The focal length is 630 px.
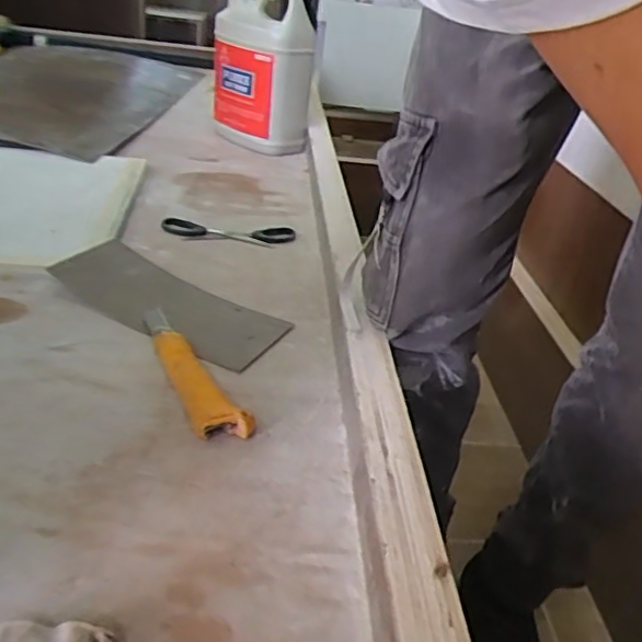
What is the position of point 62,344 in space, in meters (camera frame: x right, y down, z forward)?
(-0.220, 0.020, 0.538)

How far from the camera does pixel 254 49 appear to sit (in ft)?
3.375

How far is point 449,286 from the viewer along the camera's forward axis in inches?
18.69

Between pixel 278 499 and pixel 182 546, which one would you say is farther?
pixel 278 499

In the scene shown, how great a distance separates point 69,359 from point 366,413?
253 mm

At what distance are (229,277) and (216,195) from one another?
0.836 ft

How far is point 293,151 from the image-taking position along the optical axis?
108.4cm

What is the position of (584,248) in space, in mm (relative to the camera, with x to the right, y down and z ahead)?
(406, -112, 974)

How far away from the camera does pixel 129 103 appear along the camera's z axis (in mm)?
1345

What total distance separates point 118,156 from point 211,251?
16.52 inches

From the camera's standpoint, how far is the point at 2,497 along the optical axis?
0.393m

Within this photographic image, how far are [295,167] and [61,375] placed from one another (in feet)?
2.152

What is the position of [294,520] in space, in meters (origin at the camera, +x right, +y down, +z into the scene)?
(-0.017, 0.128, 0.403)

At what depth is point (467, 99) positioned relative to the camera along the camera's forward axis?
1.403 feet

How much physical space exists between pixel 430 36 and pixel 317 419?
11.57 inches

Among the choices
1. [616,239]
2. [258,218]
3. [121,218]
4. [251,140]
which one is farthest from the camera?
[251,140]

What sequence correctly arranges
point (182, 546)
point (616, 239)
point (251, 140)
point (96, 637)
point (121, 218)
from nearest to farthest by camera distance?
point (96, 637)
point (182, 546)
point (121, 218)
point (616, 239)
point (251, 140)

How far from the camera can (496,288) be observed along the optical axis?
1.658ft

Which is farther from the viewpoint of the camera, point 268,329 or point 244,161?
point 244,161

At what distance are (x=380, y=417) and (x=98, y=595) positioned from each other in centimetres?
20.3

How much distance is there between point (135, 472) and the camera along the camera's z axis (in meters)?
0.425

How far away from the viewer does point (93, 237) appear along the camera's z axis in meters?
0.658

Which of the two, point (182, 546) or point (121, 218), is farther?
point (121, 218)
